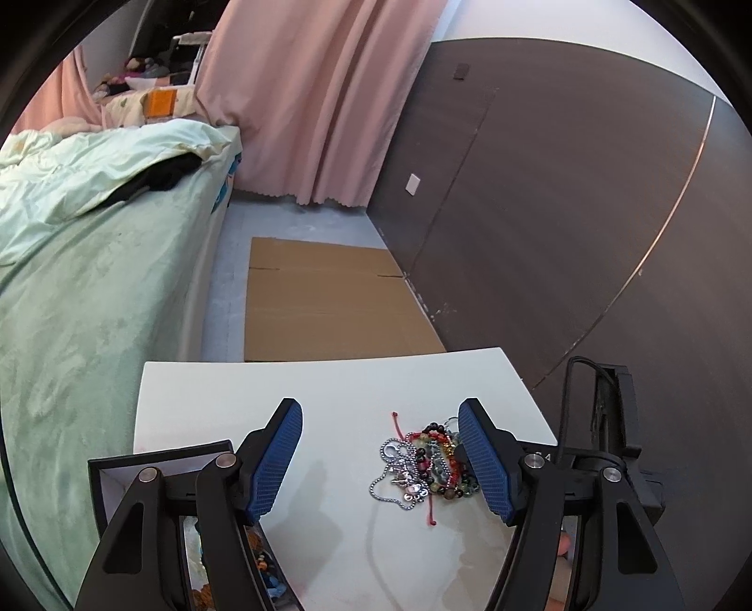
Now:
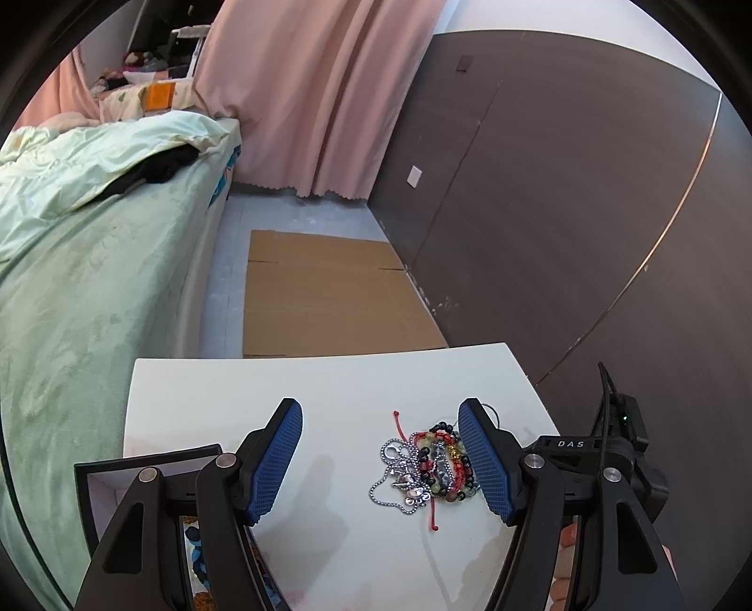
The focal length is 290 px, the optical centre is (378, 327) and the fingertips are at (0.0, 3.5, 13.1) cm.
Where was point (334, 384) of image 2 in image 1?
[333, 386]
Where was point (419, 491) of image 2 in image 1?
[417, 487]
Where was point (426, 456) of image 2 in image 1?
[422, 457]
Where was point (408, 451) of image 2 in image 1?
[406, 449]
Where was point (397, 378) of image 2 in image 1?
[394, 380]
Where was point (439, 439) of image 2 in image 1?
[432, 439]
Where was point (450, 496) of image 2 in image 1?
[448, 494]
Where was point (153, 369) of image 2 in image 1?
[162, 371]
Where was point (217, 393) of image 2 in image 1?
[223, 393]
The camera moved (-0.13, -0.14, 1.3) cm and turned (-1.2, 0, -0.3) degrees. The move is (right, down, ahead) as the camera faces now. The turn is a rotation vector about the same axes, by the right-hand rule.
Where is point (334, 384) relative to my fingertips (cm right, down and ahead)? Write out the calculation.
Same point in image 1: (333, 386)
Lens distortion: small
With the camera's turn undone = (333, 386) rotated by (1.2, 0, 0.3) degrees = (333, 379)
Disparity in y = 379 - 384 = -5 px, too small to triangulate
Depth: about 25.7 cm
Right of the camera: about -4.0 cm
Down from the camera: about 5.2 cm
Offset = (right, down, depth) - fingertips = (-4.0, 5.2, 25.7) - (0.0, 3.5, 13.1) = (-4.0, 1.7, 12.6) cm
Would closing now pinch that exact spot? no
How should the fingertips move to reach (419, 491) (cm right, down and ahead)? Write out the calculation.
Same point in image 1: (417, 487)
Lens distortion: noticeable, but triangulation still works here
With the camera's turn undone = (417, 487) rotated by (1.2, 0, 0.3) degrees = (416, 479)
Disparity in y = 479 - 491 = -12 px
Pixels from centre = 479 - 327 = 152 px
Depth = (focal length * move down - pixels from centre * move ahead) / disparity = (290 * (-0.14) - 152 * 1.3) / (-12) = (-40.6 - 197.6) / (-12) = -238.2 / (-12) = 19.8 cm
Right of the camera: about 3.2 cm
Down from the camera: about 12.7 cm
Offset = (right, down, depth) - fingertips = (3.2, 12.7, 19.8) - (0.0, 3.5, 13.1) = (3.2, 9.2, 6.7) cm
Would closing now pinch that exact spot? no
